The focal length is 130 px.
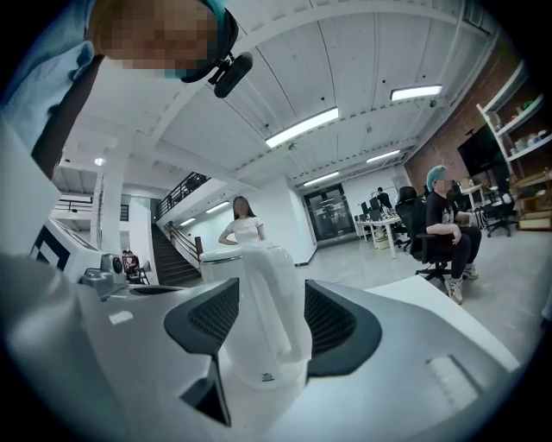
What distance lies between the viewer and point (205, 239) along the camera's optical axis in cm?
467.6

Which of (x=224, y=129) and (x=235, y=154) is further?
(x=235, y=154)

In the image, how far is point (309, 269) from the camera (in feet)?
9.849

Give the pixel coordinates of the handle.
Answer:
(272, 302)

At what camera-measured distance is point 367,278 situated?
1.688 metres

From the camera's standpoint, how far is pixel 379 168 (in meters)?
4.040

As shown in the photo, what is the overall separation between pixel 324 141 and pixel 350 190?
2.639 meters

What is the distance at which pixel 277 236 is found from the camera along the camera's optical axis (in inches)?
150.38

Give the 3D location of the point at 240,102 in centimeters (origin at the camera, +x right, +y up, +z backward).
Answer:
(-46.5, 156.6, -141.0)

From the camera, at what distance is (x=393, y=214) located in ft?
6.969

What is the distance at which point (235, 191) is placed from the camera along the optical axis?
4259 mm

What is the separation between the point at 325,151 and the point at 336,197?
211.3 cm

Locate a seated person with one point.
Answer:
(444, 224)

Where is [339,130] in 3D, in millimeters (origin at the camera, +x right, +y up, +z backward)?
(1357, 1816, -2285)

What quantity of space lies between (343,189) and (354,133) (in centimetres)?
246.6

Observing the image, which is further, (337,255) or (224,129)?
(337,255)

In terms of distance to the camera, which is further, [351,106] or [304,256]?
[304,256]

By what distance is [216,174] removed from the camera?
2661 millimetres

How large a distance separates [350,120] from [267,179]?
2739 mm
